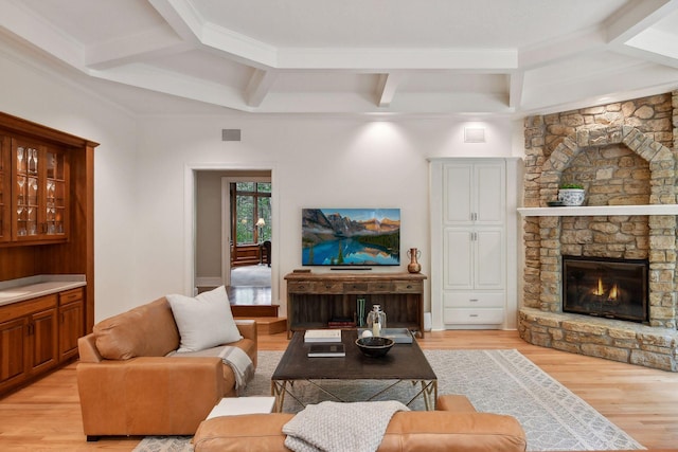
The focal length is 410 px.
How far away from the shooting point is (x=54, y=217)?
421cm

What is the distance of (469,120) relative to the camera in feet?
18.2

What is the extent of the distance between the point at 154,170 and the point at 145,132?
1.74 feet

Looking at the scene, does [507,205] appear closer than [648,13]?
No

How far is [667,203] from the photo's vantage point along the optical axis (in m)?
4.31

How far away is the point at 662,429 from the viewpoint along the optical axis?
2.83m

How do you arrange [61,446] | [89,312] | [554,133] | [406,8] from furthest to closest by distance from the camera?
[554,133], [89,312], [406,8], [61,446]

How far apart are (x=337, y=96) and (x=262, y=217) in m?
7.95

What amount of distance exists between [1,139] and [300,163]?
124 inches

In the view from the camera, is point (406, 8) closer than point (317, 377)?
No

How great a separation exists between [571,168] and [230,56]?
13.8ft

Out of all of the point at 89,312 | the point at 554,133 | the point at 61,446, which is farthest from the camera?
the point at 554,133

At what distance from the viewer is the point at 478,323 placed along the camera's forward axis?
5.49m

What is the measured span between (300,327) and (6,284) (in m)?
3.07

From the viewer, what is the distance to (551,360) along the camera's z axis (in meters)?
4.27

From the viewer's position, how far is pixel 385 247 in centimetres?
552

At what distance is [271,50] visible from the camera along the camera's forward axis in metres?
4.00

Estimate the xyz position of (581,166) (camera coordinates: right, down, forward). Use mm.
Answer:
(2977, -730, 5020)

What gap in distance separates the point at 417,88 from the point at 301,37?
1.92 m

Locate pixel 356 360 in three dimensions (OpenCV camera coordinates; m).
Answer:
(0.13, 0.97, 2.94)

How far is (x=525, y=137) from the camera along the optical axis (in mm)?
5406

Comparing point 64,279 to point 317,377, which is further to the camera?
point 64,279

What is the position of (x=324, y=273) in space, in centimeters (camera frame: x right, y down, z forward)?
(-19, 64, 548)
